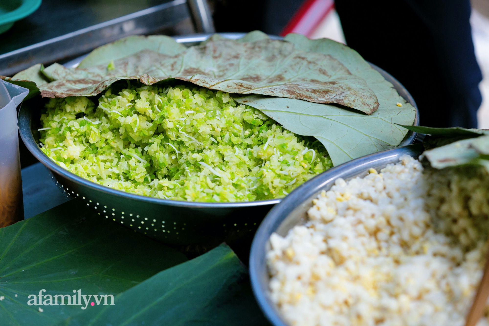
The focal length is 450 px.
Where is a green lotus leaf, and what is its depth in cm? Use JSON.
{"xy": [218, 71], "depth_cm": 57.3}
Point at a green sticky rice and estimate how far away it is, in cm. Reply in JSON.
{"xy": [178, 145], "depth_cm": 48.6}
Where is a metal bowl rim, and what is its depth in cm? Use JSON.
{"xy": [152, 199], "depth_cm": 39.7}
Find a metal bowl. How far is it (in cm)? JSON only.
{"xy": [156, 209], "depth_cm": 40.5}
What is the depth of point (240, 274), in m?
0.39
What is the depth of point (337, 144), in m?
0.47
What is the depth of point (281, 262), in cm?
34.1
